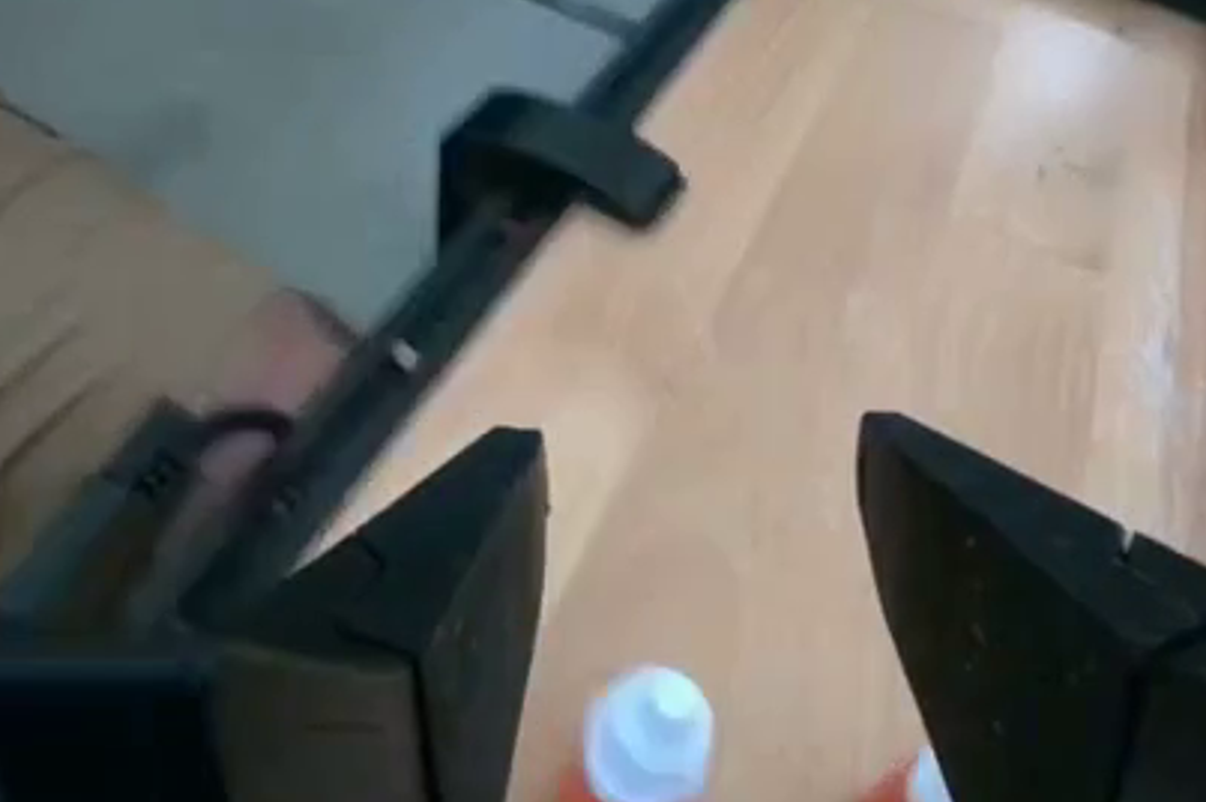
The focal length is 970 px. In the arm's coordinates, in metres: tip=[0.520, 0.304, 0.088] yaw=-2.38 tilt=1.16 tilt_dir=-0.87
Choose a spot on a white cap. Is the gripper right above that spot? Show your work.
White cap: at (650, 716)
Where the gripper would land: (605, 731)
Offset right in the image ~ 0.000 m
Offset up in the image ~ -0.013 m
Image right, in the arm's axes = (cos(yaw), sin(yaw)) = (cos(-2.38), sin(-2.38)) = (-0.724, -0.690)
Image up, in the arm's axes = (-sin(yaw), cos(yaw)) = (0.690, -0.724)
Move = offset right * image right + offset up * image up = 0.000 * (-0.724, -0.690) + (-0.013) * (0.690, -0.724) = (-0.009, 0.009) m
Target = tip + move = (0.520, 0.304) + (-0.009, 0.009) = (0.511, 0.313) m
Distance to move = sqrt((-0.009)**2 + 0.009**2) = 0.013 m
Lined up (within 0.02 m)? 0.013 < 0.02, so yes
